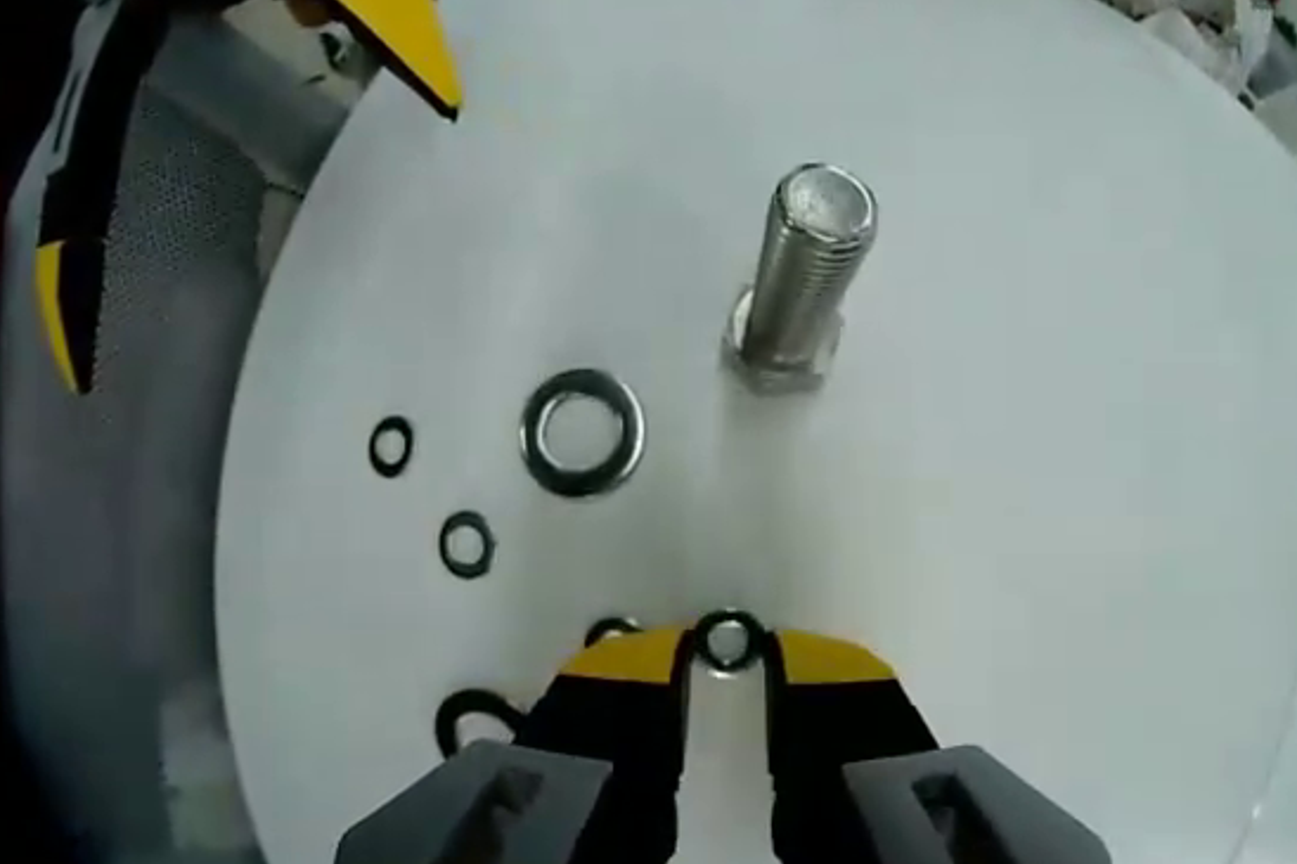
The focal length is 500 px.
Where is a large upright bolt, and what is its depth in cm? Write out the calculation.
Location: (796, 285)
Endpoints: (758, 264), (845, 294)
Size in the image = √((845 - 758)² + (294 - 264)²) = 92 px
True size ≈ 1.8 cm
Distance = focal length × true size / size in the image = 500 × 1.8 / 92 = 9.8 cm
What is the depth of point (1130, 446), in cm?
13.3
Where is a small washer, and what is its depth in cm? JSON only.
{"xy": [730, 637], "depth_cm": 12.1}
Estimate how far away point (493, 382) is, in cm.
13.8
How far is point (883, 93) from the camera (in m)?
0.17
